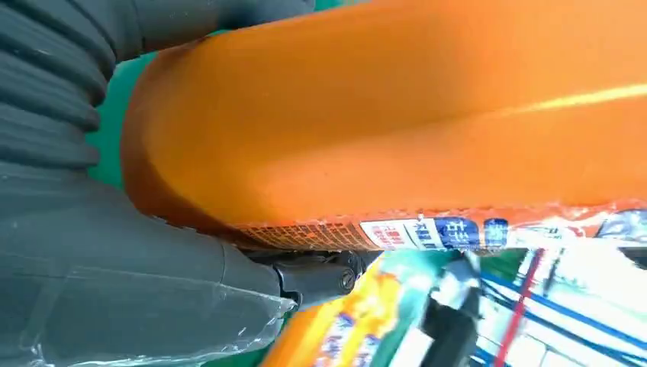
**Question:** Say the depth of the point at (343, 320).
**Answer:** 39.8 centimeters

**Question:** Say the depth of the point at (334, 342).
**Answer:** 39.2 centimeters

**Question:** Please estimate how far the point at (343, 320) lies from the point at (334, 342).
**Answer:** 2.7 centimeters

